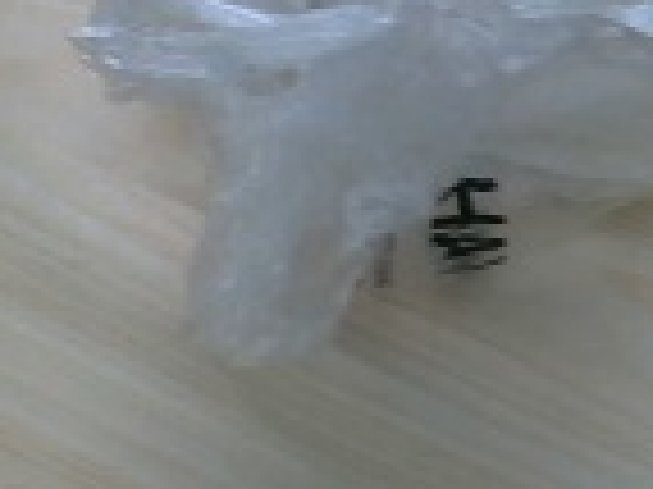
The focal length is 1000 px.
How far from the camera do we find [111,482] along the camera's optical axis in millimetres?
177

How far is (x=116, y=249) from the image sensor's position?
0.19 meters

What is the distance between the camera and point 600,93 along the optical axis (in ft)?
0.48

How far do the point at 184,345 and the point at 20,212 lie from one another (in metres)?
0.04

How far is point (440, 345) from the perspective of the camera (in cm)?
18.5

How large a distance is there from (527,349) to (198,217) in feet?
0.22

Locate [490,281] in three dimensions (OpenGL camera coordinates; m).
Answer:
(0.031, -0.006, -0.189)

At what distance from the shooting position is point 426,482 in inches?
6.90

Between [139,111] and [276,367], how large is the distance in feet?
0.21

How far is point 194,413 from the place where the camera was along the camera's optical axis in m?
0.18

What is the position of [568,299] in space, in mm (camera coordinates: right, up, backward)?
(44, -10, -187)

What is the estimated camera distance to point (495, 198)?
0.17 m

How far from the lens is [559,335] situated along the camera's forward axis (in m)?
0.18

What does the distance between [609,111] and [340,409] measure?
7.0 centimetres
